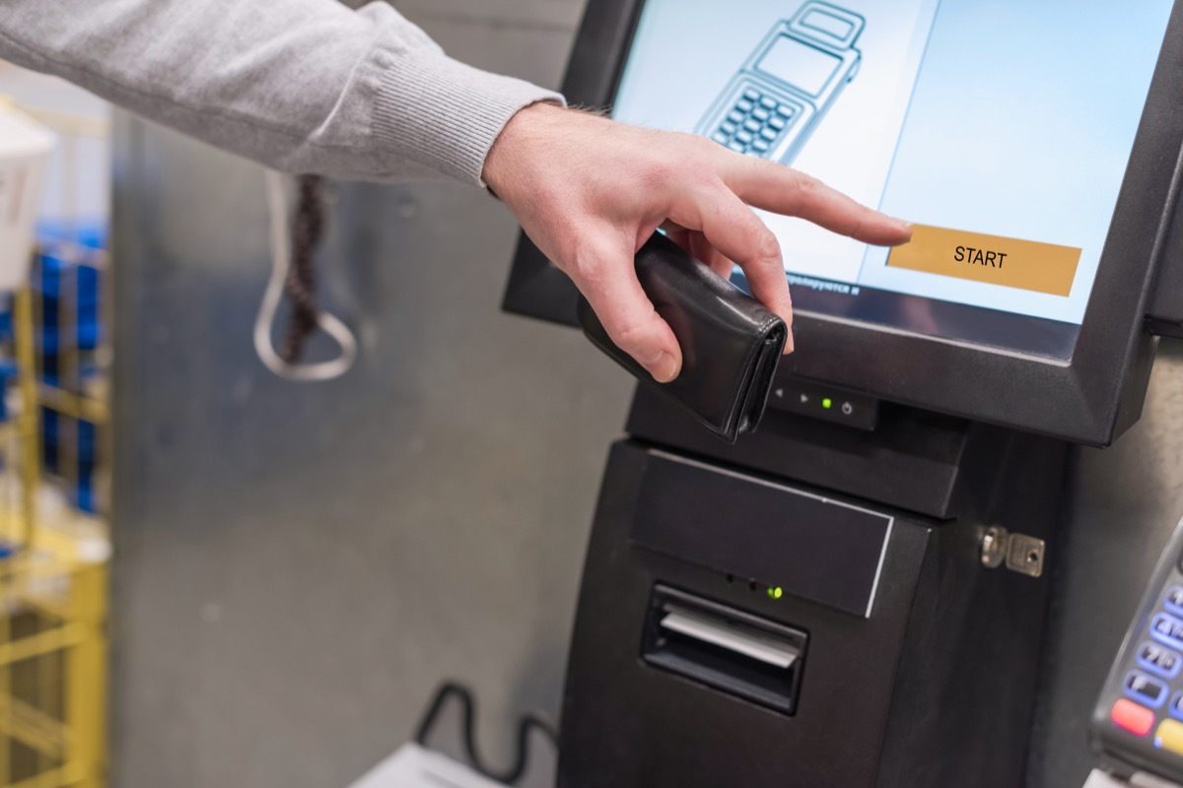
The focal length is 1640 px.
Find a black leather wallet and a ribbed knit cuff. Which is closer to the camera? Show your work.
Black leather wallet: pixel (703, 338), depth ≈ 63.4 cm
Ribbed knit cuff: pixel (449, 111), depth ≈ 70.0 cm
Depths: 63.4 < 70.0
Closer to the camera: black leather wallet
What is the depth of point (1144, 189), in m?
0.649
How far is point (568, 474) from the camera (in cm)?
102.1
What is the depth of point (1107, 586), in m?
0.809
